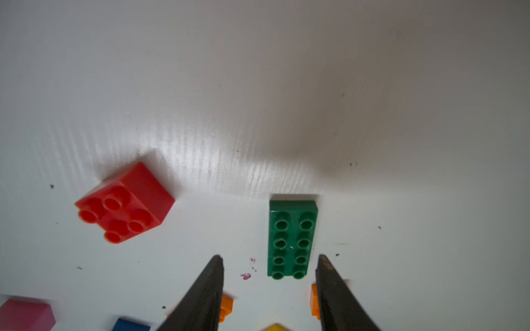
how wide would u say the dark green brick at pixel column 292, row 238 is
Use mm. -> 31 millimetres
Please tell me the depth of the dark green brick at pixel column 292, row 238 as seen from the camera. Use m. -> 0.129 metres
